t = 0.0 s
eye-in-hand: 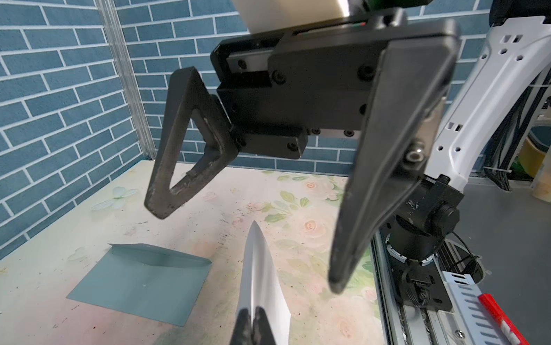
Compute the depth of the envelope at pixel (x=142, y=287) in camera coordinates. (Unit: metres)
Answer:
Looking through the camera, the envelope at pixel (x=142, y=287) is about 0.37 meters away.
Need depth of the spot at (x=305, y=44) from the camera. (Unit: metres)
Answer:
The spot at (x=305, y=44) has a depth from the camera of 0.11 meters.
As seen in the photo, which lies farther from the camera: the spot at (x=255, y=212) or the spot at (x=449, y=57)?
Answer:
Of the spot at (x=255, y=212) and the spot at (x=449, y=57), the camera is farther from the spot at (x=255, y=212).
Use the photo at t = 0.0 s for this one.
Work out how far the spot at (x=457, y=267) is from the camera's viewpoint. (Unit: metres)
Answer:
Seen from the camera, the spot at (x=457, y=267) lies at a depth of 0.42 meters.
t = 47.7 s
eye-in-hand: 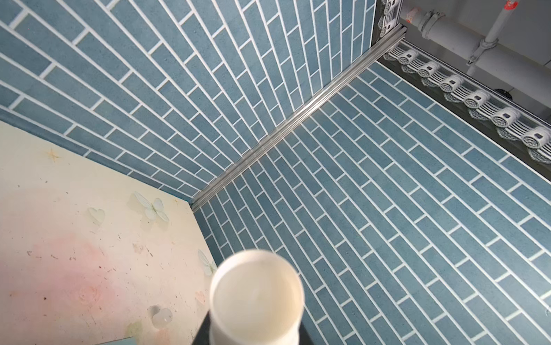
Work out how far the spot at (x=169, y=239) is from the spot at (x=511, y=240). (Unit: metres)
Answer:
The spot at (x=169, y=239) and the spot at (x=511, y=240) sit about 0.83 meters from each other.
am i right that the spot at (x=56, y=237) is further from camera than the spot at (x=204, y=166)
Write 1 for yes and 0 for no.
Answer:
0
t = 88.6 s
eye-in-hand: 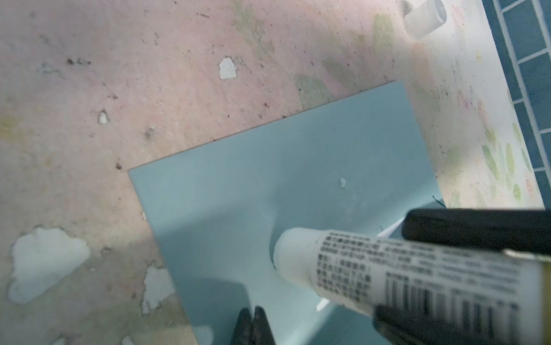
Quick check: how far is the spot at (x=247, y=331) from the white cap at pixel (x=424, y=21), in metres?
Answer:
Going straight from the spot at (x=247, y=331) to the white cap at pixel (x=424, y=21) covers 0.29 meters.
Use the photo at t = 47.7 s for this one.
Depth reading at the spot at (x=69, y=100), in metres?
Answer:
Along the camera's viewing axis, the spot at (x=69, y=100) is 0.41 meters out.
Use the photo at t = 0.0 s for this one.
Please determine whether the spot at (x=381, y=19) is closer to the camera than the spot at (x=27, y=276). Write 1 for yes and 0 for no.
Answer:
1
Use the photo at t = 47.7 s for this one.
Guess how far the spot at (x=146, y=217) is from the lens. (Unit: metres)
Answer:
Relative to the camera, the spot at (x=146, y=217) sits at a depth of 0.55 meters.
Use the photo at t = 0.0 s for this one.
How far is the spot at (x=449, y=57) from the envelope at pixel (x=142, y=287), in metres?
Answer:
The segment joining the spot at (x=449, y=57) and the envelope at pixel (x=142, y=287) has a length of 0.46 meters.
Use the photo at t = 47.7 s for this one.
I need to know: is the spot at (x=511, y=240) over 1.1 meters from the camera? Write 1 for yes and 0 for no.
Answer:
0
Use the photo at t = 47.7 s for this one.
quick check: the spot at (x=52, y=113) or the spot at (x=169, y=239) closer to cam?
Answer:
Comparing the spot at (x=52, y=113) with the spot at (x=169, y=239), the nearer to the camera is the spot at (x=52, y=113).
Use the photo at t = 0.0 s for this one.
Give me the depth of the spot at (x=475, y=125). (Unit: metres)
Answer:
The distance between the camera and the spot at (x=475, y=125) comes out to 0.33 meters.
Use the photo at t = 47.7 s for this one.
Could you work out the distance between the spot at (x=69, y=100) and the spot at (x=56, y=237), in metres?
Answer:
Straight-line distance, the spot at (x=69, y=100) to the spot at (x=56, y=237): 0.25 meters.
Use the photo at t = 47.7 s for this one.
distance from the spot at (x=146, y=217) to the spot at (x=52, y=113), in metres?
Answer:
The spot at (x=52, y=113) lies at a distance from the spot at (x=146, y=217) of about 0.28 meters.
